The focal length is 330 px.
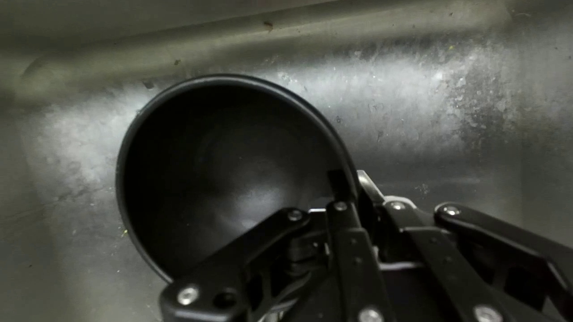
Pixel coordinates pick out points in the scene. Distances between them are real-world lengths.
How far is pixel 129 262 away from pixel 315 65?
217mm

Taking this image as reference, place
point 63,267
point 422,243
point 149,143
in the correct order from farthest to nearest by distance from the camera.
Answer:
1. point 63,267
2. point 149,143
3. point 422,243

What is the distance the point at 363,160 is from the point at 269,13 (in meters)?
0.117

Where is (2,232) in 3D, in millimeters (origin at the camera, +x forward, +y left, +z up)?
(231, 201, -50)

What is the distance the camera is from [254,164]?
8.20 inches

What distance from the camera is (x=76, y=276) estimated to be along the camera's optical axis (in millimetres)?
271

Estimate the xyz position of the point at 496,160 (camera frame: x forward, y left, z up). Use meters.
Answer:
(0.226, -0.143, 0.001)

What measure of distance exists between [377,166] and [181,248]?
141 mm

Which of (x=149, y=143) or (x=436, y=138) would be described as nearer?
(x=149, y=143)

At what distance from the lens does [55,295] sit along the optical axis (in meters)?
0.266

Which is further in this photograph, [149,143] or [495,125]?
[495,125]

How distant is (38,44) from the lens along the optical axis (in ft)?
0.696

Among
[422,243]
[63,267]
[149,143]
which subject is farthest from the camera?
[63,267]

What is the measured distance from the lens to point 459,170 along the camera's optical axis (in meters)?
0.231

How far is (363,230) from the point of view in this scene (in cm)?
10.6

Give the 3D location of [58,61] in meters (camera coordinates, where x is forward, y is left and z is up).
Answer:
(0.228, 0.160, 0.070)

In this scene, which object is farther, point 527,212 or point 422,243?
point 527,212

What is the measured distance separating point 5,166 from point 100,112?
2.94 inches

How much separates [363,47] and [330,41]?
0.89 inches

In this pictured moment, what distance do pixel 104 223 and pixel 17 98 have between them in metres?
0.109

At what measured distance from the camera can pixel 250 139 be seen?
20.2 centimetres

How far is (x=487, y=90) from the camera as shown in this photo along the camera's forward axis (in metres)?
0.217

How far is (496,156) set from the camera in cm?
22.6
